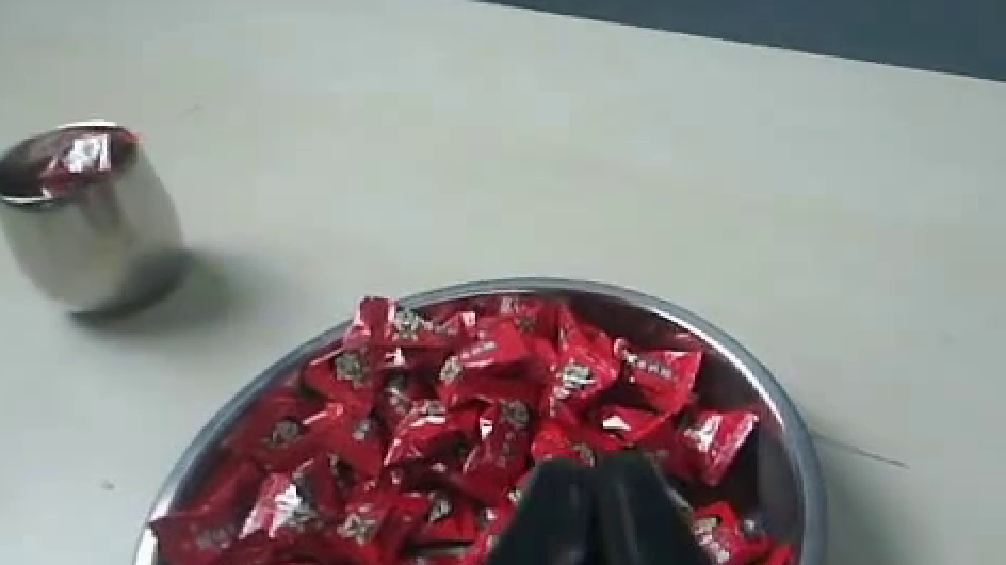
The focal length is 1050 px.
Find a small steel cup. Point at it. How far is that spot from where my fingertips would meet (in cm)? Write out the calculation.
Where the fingertips would meet: pixel (594, 530), depth ~ 12.0 cm
Small steel cup: pixel (99, 244), depth ~ 48.4 cm
Forward = object depth - fingertip depth = 48.4 - 12.0 = 36.4 cm
Right of the fingertips ~ -22.8 cm
Down from the fingertips ~ -3.5 cm
Total distance = sqrt(forward**2 + right**2 + down**2) = sqrt(36.4**2 + (-22.8)**2 + (-3.5)**2) = 43.1 cm
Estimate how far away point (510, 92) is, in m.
0.66
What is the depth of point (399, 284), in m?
0.52
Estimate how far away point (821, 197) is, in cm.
54.2
